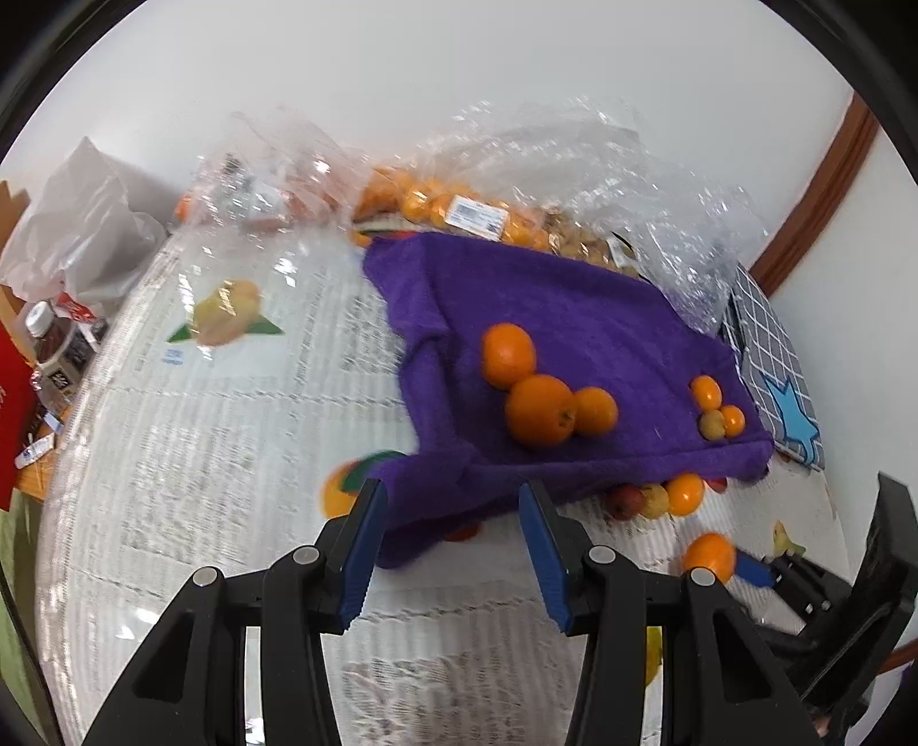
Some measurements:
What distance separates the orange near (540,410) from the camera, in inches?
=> 7.2 inches
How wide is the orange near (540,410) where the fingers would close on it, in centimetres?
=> 4.0 centimetres
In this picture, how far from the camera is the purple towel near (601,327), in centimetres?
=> 30.5 centimetres
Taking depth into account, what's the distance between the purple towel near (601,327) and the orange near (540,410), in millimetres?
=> 171 millimetres
